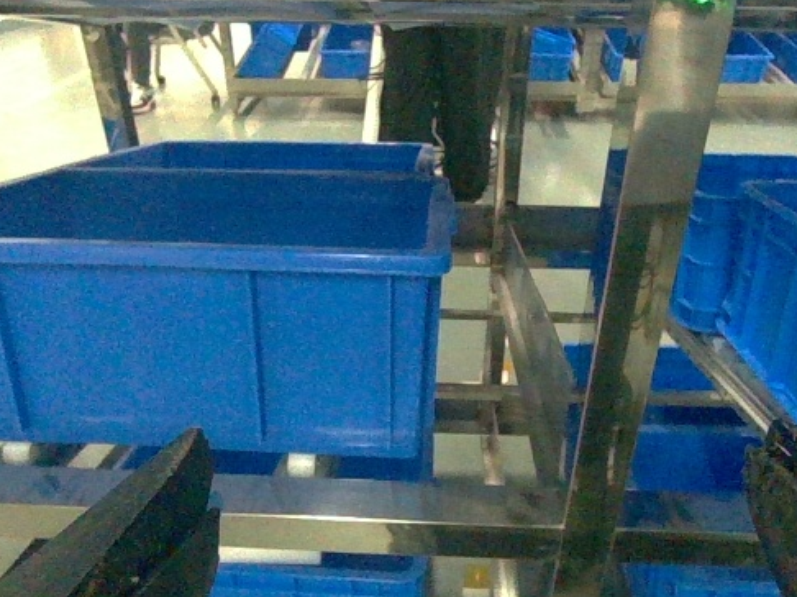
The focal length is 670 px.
how far till the fingertips are even with the crate located at (168, 304)
Answer in inches. Answer: 12.9 inches
If the gripper were to line up with the crate located at (168, 304), would it shift left or right? Answer: left
